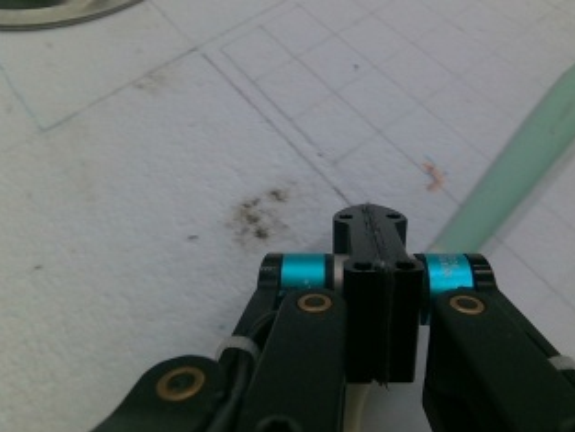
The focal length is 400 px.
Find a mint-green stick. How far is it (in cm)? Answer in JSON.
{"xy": [561, 114], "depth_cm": 13.8}
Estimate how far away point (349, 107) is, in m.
0.143
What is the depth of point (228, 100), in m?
0.148
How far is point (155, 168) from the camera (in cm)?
13.5
